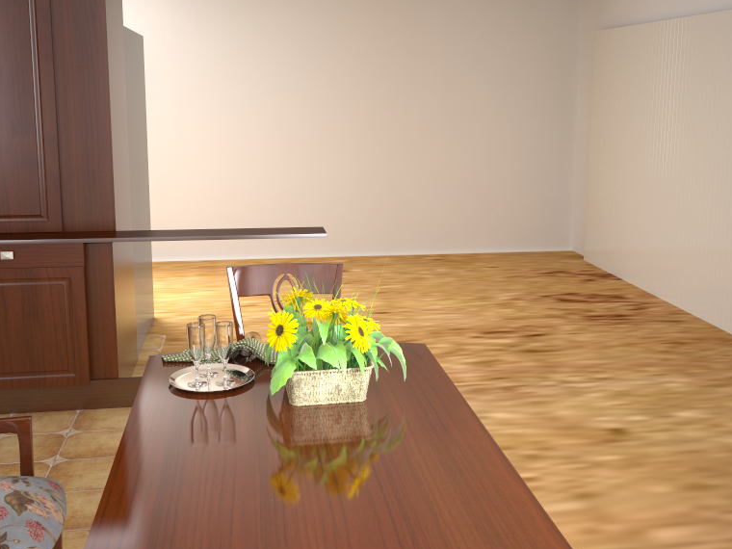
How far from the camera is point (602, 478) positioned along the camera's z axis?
10.7 ft

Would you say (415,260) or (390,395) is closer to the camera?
(390,395)

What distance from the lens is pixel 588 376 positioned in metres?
4.40

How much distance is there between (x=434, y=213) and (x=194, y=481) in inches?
243

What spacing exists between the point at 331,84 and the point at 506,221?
1.99 m

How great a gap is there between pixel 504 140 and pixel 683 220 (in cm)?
225

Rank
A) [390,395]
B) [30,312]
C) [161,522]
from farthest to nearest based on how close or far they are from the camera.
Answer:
[30,312]
[390,395]
[161,522]

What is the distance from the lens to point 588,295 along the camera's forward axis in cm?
611

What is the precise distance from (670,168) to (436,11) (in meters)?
2.57

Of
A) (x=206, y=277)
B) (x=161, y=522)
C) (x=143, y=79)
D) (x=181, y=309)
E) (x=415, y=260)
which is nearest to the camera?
(x=161, y=522)

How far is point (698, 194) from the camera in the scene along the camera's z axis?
544cm

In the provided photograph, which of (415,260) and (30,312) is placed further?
(415,260)

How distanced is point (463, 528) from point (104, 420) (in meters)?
2.78

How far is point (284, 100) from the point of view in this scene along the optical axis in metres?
7.18

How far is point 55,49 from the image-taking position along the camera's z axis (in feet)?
12.2

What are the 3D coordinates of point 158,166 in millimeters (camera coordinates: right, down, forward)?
(-1733, -909, 7155)

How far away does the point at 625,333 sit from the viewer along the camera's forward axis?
5.15 m

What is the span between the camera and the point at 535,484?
321cm

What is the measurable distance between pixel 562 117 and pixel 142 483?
21.8ft

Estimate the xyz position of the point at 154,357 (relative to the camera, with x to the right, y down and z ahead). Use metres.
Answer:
(-0.55, 0.21, 2.24)

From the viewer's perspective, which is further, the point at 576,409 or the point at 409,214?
the point at 409,214

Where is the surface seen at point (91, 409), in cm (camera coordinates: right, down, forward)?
(-124, 61, 395)

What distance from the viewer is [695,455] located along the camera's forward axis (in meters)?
3.45
